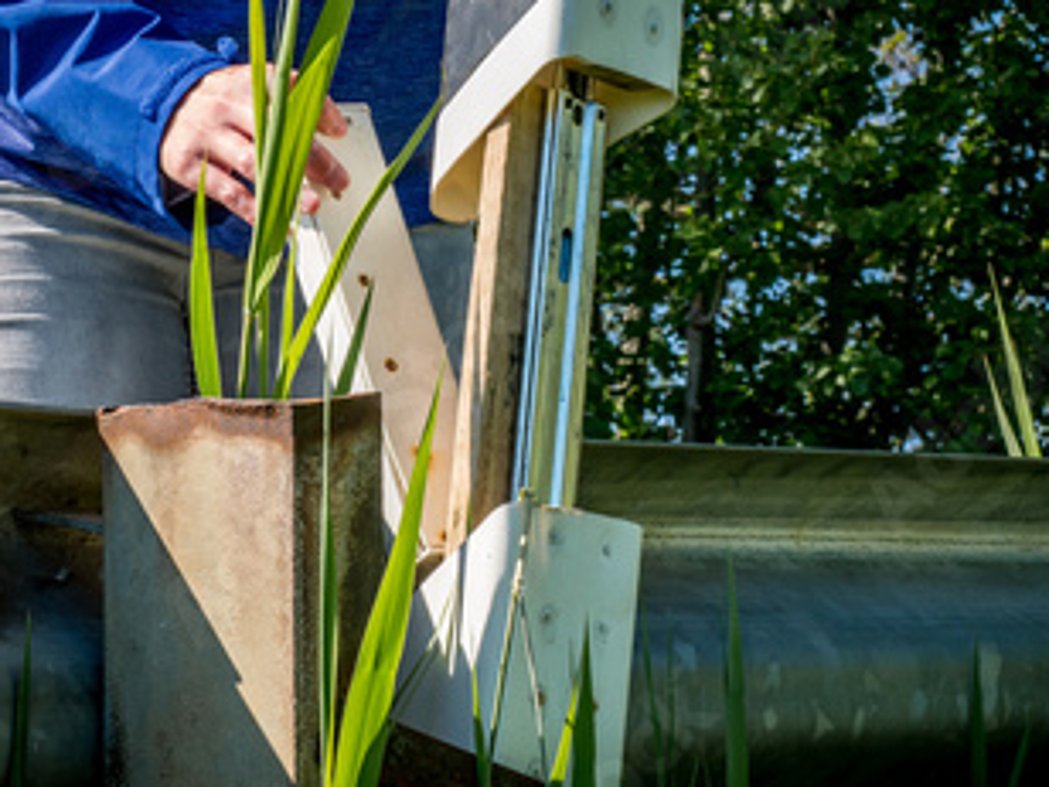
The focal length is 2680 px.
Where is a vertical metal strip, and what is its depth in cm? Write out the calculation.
Pixel: (577, 308)
Endpoints: (560, 505), (594, 103)
Apparent span = sqrt((594 - 560)**2 + (505 - 103)**2) = 403 px
True span ~ 22.9 cm
Distance from the camera = focal length * true span / apparent span = 2680 * 22.9 / 403 = 152.3 cm
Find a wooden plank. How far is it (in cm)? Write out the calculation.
Pixel: (495, 318)
Endpoints: (451, 550), (526, 90)
Apparent span = sqrt((526 - 451)**2 + (550 - 90)**2) = 466 px
True span ~ 26.1 cm
Distance from the camera = focal length * true span / apparent span = 2680 * 26.1 / 466 = 150.1 cm
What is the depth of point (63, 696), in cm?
151.0
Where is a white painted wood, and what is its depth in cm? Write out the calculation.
Pixel: (389, 325)
Endpoints: (342, 107), (437, 546)
Apparent span = sqrt((437 - 342)**2 + (546 - 107)**2) = 449 px
True span ~ 28.0 cm
Distance from the camera = focal length * true span / apparent span = 2680 * 28.0 / 449 = 167.1 cm
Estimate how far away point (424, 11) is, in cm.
221.2
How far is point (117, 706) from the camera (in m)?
1.50
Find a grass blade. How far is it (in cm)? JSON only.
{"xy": [379, 666], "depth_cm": 135.3}
